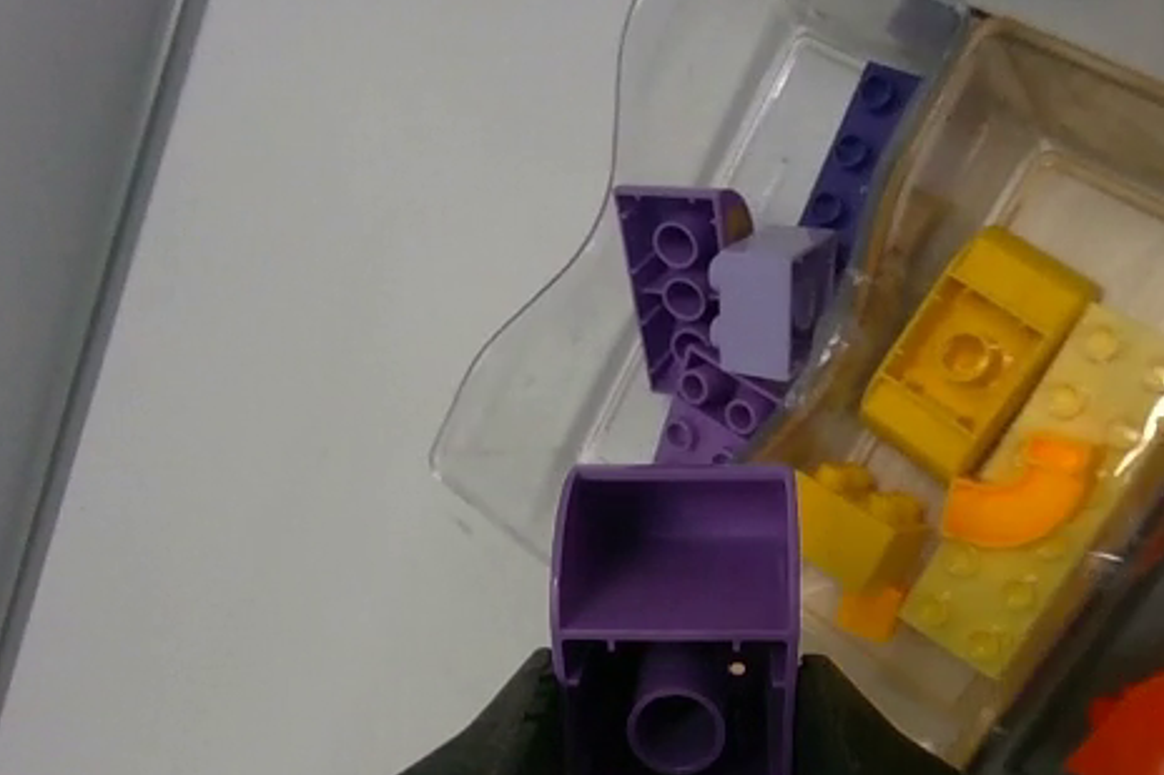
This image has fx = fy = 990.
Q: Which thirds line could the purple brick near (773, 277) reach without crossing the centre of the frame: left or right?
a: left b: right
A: b
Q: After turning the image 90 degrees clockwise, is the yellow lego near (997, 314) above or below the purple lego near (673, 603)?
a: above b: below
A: b
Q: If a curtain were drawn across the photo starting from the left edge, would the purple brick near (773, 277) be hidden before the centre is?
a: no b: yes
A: a
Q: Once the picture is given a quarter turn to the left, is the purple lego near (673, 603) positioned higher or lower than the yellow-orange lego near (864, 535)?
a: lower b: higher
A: a
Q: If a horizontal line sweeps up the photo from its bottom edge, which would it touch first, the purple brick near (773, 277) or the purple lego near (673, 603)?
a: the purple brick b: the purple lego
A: b
